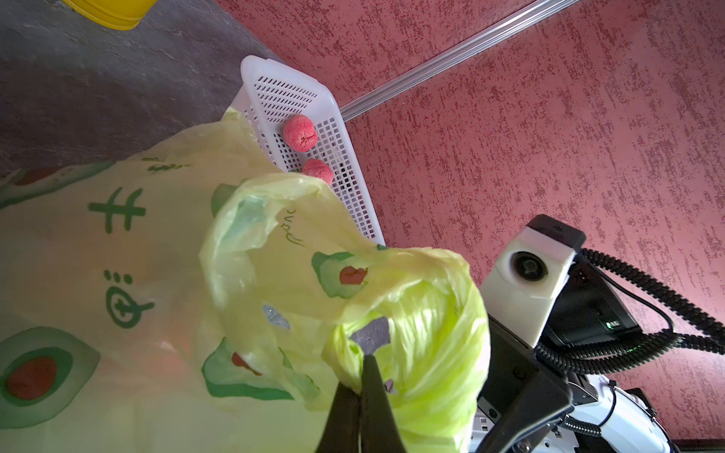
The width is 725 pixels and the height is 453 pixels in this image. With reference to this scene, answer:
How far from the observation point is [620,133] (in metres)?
0.606

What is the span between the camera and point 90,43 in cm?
24.5

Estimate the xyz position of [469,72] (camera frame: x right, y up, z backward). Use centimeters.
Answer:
(31.6, 41.1, -73.4)

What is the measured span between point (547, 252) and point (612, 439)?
322mm

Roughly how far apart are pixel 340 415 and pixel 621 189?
0.836 metres

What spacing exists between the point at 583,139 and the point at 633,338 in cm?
62.5

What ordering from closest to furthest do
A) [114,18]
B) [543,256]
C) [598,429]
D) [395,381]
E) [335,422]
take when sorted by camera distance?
[335,422]
[395,381]
[543,256]
[114,18]
[598,429]

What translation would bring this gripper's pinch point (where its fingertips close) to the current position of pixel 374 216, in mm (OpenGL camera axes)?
(31, 66, -457)

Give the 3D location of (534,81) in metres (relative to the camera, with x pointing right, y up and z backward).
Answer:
(0.463, 0.355, -0.673)

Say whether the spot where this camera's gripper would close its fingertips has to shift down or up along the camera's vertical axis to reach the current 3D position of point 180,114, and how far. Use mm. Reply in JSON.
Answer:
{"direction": "up", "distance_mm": 178}

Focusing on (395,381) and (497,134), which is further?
(497,134)

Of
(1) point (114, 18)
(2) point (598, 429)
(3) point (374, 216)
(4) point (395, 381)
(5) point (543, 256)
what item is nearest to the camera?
(4) point (395, 381)

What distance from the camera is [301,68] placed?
636 mm

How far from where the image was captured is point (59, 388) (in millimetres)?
127

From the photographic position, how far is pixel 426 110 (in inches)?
30.80

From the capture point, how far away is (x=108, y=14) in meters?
0.251

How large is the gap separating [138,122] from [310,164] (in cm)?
25.6

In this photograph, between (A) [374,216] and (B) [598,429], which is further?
(A) [374,216]

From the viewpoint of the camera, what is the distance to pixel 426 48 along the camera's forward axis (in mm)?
695

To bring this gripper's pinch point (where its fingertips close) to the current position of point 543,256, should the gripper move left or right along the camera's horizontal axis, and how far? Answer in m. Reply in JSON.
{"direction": "right", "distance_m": 0.108}

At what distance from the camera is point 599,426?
28.7 centimetres

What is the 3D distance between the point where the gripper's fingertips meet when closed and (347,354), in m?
0.020

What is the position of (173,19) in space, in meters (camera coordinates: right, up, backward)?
(-0.249, 0.256, -0.340)

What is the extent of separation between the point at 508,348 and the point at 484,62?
0.786 metres

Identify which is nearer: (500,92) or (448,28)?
(448,28)

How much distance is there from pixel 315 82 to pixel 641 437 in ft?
2.059

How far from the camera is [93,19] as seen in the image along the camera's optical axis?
251 mm
